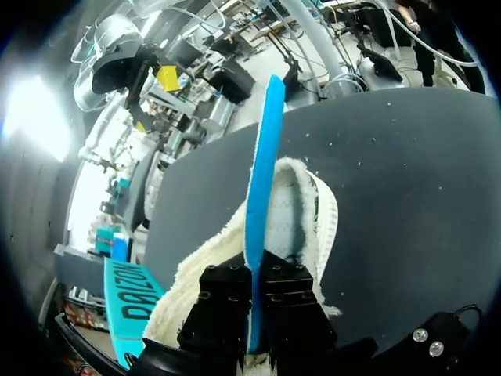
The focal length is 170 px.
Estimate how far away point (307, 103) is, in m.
0.809
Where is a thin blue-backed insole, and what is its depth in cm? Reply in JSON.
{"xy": [270, 125], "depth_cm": 8.8}
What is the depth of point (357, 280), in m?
0.113
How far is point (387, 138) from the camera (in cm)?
13.1
